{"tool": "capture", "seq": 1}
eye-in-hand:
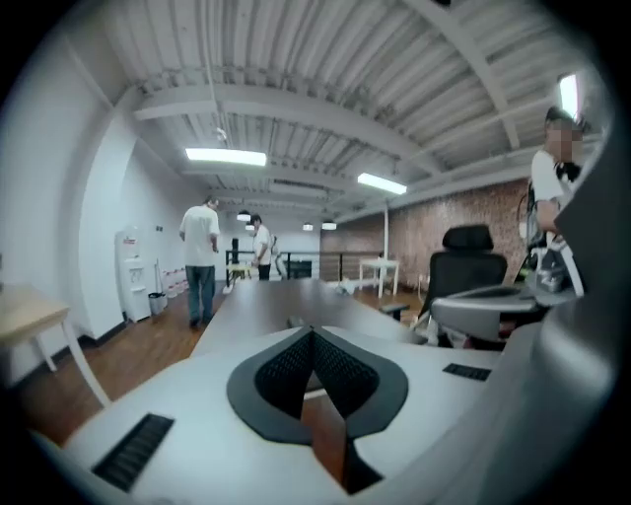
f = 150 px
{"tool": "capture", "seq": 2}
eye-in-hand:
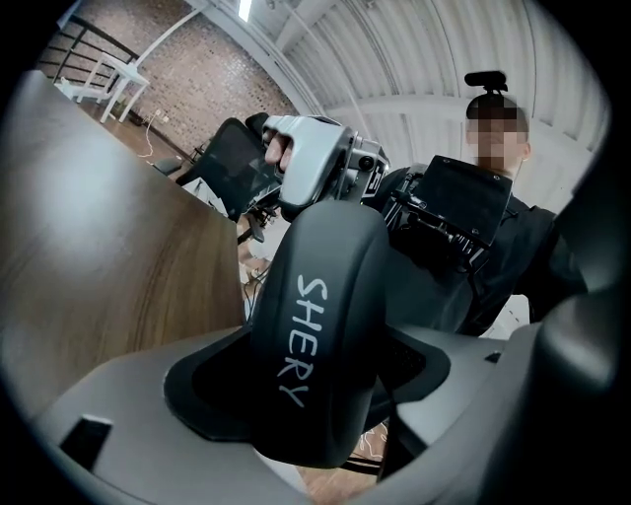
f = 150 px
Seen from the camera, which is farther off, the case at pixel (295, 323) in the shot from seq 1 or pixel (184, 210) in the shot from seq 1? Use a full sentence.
Given the case at pixel (295, 323) in the shot from seq 1 and pixel (184, 210) in the shot from seq 1, the farther one from the lens is pixel (184, 210) in the shot from seq 1.
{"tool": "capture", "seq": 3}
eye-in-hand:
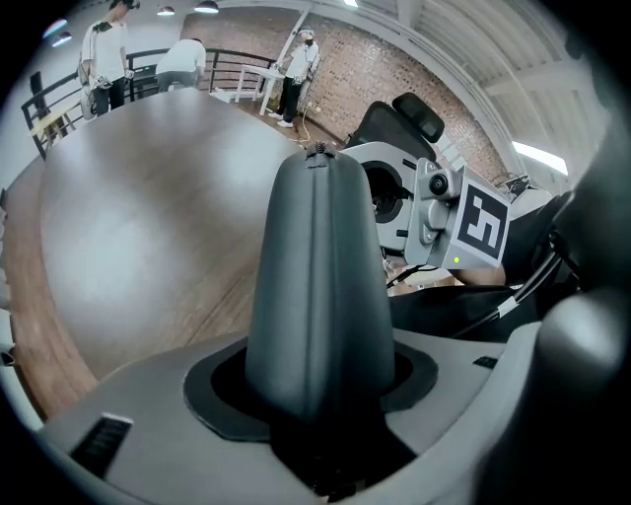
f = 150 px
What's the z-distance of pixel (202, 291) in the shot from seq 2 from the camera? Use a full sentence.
The estimated depth of pixel (202, 291) in the shot from seq 2 from the camera is 24 centimetres.
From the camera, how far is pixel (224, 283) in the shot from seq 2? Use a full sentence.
The photo places pixel (224, 283) in the shot from seq 2 at a depth of 30 centimetres.
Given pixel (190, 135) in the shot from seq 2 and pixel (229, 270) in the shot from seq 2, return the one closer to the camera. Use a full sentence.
Weighing pixel (190, 135) in the shot from seq 2 against pixel (229, 270) in the shot from seq 2 for camera distance, the nearer is pixel (229, 270) in the shot from seq 2.
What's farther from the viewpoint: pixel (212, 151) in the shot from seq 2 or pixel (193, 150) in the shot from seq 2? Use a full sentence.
Out of pixel (212, 151) in the shot from seq 2 and pixel (193, 150) in the shot from seq 2, the one further from the camera is pixel (193, 150) in the shot from seq 2.
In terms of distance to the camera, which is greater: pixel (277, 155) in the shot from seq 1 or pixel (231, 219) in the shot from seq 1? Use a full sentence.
Out of pixel (277, 155) in the shot from seq 1 and pixel (231, 219) in the shot from seq 1, the one further from the camera is pixel (231, 219) in the shot from seq 1.
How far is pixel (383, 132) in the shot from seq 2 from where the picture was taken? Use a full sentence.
The camera depth at pixel (383, 132) in the shot from seq 2 is 226 centimetres.
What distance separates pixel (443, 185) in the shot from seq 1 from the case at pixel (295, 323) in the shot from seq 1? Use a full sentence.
Measured point to point, pixel (443, 185) in the shot from seq 1 and the case at pixel (295, 323) in the shot from seq 1 are 421 centimetres apart.
